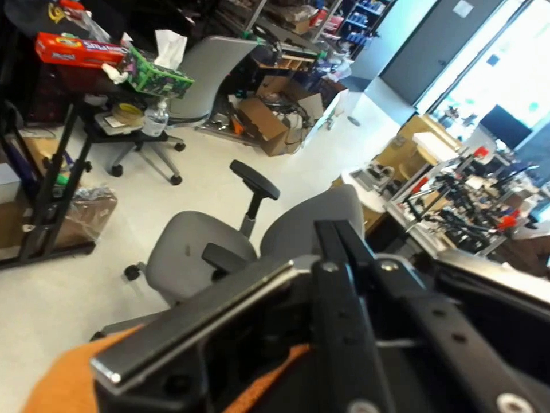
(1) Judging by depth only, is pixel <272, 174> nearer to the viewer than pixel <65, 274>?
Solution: no
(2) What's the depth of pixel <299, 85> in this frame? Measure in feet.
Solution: Approximately 12.6 feet.
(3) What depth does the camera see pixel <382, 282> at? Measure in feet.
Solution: Looks like 0.4 feet.
